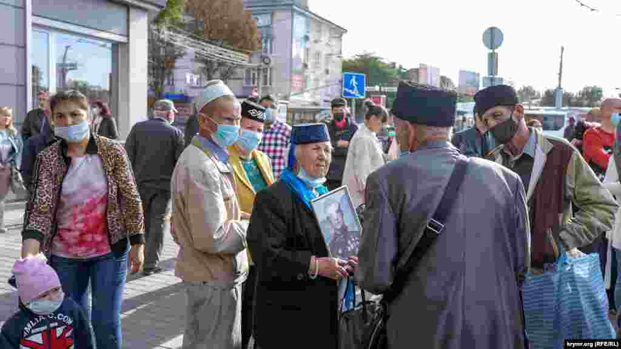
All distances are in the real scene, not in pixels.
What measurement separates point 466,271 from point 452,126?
0.63 m

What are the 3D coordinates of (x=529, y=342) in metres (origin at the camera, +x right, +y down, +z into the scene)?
(1.18, 0.90, 3.31)

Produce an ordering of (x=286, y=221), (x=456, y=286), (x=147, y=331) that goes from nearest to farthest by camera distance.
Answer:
(x=456, y=286) → (x=286, y=221) → (x=147, y=331)

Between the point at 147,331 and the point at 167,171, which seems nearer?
the point at 147,331

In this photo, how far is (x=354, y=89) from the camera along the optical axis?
17.6 metres

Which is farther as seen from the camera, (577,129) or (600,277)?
(577,129)

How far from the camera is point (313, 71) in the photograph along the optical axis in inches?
2793

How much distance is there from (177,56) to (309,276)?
160ft

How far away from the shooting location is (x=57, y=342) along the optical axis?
11.3 ft

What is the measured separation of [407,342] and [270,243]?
38.3 inches

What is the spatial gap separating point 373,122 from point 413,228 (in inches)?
204

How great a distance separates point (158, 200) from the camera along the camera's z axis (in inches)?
297

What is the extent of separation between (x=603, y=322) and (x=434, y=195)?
1.52 m

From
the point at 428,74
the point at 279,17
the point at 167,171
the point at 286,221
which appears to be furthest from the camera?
the point at 279,17

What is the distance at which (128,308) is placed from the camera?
592cm

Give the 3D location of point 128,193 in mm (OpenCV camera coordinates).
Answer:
(-1155, 121, 3889)

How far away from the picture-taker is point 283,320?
3.23 meters

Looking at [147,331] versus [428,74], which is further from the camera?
[428,74]

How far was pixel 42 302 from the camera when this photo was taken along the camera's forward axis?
342 cm

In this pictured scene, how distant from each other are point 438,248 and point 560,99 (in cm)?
3768

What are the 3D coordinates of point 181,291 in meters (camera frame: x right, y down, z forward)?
(-1.38, 1.25, 6.55)

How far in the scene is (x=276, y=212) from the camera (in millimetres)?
3234

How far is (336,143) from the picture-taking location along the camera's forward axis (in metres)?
9.52
